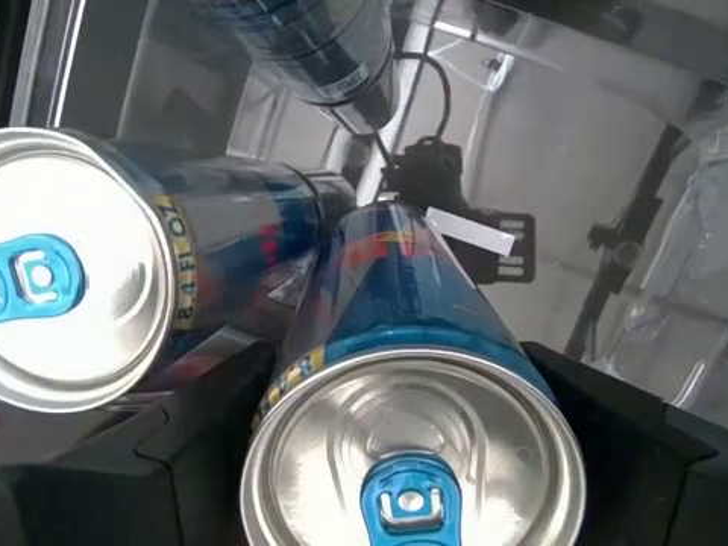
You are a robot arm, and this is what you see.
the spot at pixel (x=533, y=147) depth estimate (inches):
7.9
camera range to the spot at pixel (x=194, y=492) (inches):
2.6
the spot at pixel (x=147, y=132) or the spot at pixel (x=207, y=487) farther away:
spot at pixel (x=147, y=132)
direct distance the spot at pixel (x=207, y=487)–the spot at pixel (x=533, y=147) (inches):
7.0
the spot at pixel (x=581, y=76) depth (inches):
7.6
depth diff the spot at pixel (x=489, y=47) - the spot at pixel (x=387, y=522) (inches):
4.9
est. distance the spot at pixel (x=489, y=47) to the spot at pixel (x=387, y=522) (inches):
7.2
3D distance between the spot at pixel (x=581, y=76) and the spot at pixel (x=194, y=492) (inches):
7.8
